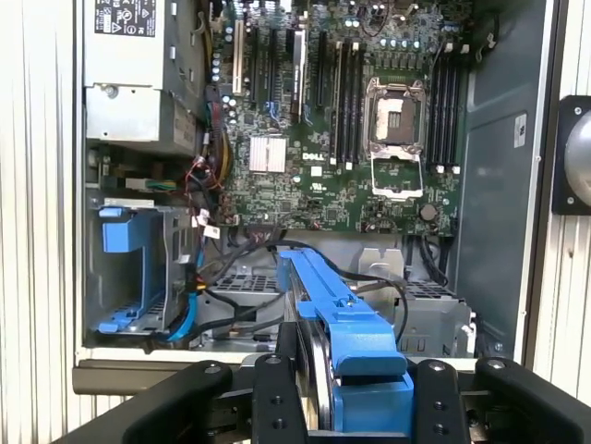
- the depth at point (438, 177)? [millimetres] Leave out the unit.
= 476
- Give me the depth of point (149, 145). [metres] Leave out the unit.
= 0.341
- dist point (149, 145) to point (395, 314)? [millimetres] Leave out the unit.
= 307
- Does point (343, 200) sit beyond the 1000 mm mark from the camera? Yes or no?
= No.
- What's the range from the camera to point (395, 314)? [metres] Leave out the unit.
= 0.400
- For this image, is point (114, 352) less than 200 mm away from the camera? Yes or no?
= No.
